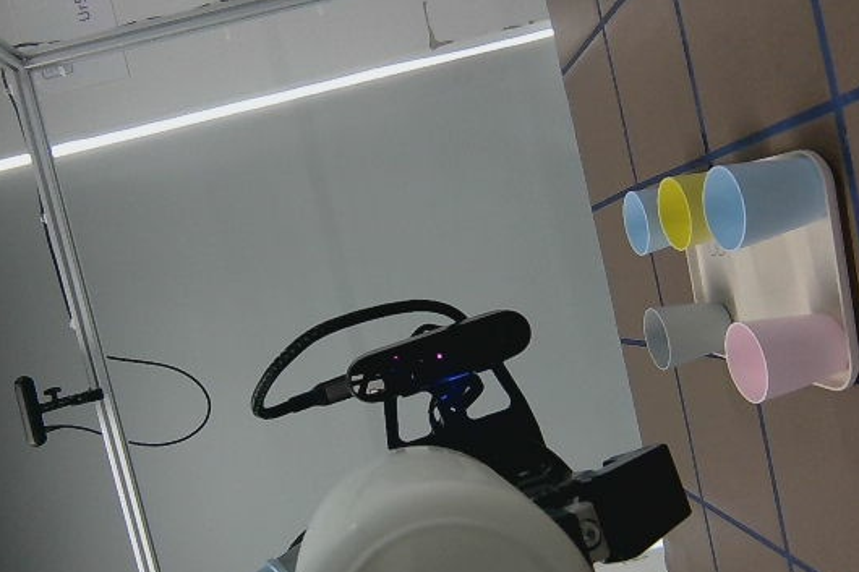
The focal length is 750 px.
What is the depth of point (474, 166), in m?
2.21
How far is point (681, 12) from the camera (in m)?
0.83
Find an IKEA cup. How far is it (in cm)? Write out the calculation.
Position in the image: (778, 357)
Opposite edges: (782, 318), (792, 391)
Size in the image = √((792 − 782)² + (391 − 318)²) = 74 px
Physical size ≈ 6.5 cm
Depth = focal length × physical size / size in the image = 750 × 6.5 / 74 = 65.9 cm
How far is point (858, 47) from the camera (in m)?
0.57
